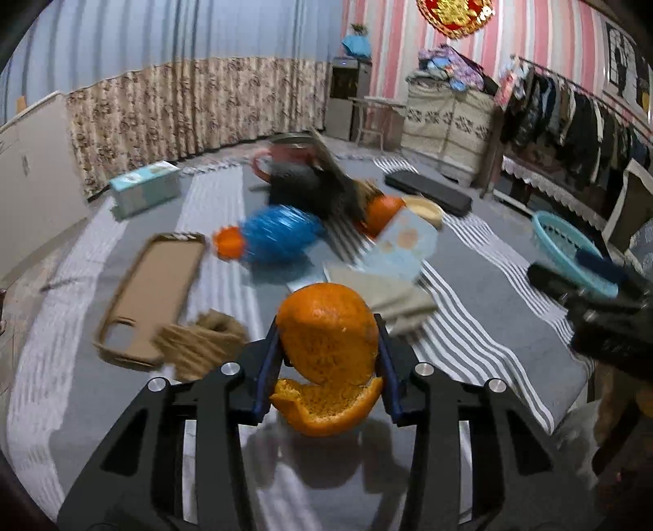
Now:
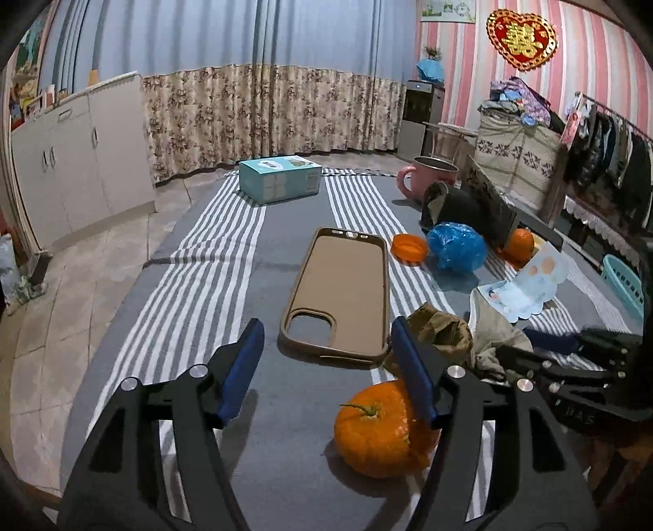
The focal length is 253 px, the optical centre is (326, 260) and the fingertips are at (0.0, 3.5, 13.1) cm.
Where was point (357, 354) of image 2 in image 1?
[140, 358]
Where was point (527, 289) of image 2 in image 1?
[379, 269]
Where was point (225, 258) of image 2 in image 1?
[80, 279]
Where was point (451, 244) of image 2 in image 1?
[256, 235]
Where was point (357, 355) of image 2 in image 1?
[140, 358]
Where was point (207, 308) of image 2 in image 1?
[62, 325]
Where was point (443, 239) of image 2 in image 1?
[246, 230]
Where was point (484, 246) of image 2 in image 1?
[320, 228]
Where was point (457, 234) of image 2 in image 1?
[263, 222]
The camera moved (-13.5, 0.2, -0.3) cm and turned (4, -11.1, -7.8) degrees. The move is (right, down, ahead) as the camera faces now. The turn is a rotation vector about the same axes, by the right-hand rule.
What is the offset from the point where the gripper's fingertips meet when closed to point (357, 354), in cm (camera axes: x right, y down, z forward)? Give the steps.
Same point in image 1: (140, 358)
Lens distortion: too large to triangulate
Depth by eye ≈ 15.4 cm
Right of the camera ≈ 2.0 cm
Down from the camera ≈ 6.1 cm
Offset = (right, down, depth) − fingertips = (2.0, 6.1, 15.4) − (0.0, 3.5, 13.1) = (2.0, 2.6, 2.3) cm
Between the fingers? no
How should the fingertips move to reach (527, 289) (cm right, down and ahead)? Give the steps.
Same point in image 1: (379, 269)
Lens distortion: too large to triangulate
Depth by eye ≈ 22.0 cm
Right of the camera ≈ 23.0 cm
Down from the camera ≈ 3.4 cm
Offset = (right, down, depth) − fingertips = (23.0, 3.4, 22.0) − (0.0, 3.5, 13.1) = (23.0, -0.1, 8.9) cm
Between the fingers? no
